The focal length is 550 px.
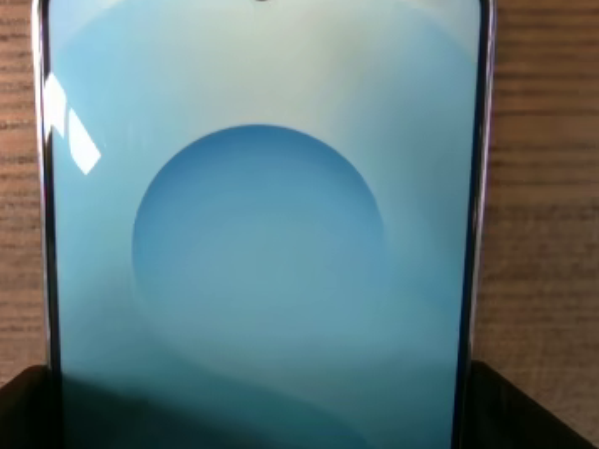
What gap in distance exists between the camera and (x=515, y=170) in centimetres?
9.7

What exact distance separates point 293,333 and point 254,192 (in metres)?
0.024

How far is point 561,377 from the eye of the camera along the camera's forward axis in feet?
0.342

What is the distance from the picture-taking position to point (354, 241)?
87mm

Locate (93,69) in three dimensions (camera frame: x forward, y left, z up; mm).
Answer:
(80, 31, 23)

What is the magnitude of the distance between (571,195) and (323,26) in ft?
0.175

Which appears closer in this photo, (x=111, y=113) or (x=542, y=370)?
(x=111, y=113)

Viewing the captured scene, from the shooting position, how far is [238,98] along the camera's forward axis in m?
0.082

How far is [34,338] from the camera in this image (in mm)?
96

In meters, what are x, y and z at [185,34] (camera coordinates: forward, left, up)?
(0.079, 0.017, 0.028)

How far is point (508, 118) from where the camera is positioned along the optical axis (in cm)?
9.5

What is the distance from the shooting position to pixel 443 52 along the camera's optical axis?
0.081 metres

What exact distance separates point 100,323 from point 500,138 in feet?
0.243

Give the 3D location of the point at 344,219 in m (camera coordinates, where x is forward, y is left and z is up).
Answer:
(0.086, -0.007, 0.001)

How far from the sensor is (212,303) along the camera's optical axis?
0.285ft

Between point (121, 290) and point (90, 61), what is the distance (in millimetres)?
36

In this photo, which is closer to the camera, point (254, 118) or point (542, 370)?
point (254, 118)

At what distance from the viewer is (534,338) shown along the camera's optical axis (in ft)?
0.336
